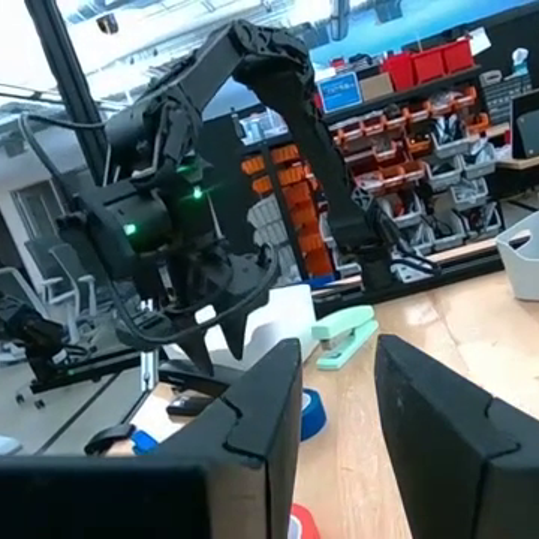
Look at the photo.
- Does the mint stapler at (342, 330) fit in 7.7 centimeters of space side to side? True or false?
- True
